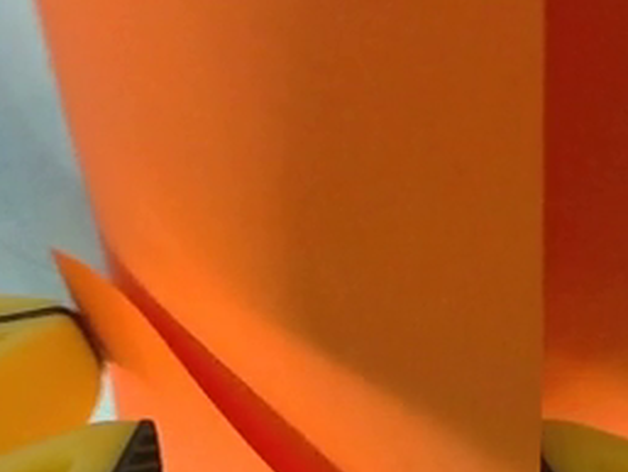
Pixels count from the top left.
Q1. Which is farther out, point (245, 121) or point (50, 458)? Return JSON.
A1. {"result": "point (245, 121)"}

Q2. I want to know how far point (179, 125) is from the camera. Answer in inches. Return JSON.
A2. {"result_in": 4.8}

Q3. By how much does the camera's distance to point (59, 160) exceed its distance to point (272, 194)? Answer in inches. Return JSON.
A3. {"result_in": 1.9}

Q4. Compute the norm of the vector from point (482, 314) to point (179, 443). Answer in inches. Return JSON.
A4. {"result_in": 2.9}

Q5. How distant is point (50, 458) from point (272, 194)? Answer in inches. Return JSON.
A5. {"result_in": 1.7}

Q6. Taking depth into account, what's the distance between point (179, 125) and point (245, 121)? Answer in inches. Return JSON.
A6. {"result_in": 0.5}

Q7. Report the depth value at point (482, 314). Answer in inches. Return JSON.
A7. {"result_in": 4.0}

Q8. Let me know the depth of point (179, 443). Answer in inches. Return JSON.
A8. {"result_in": 6.2}

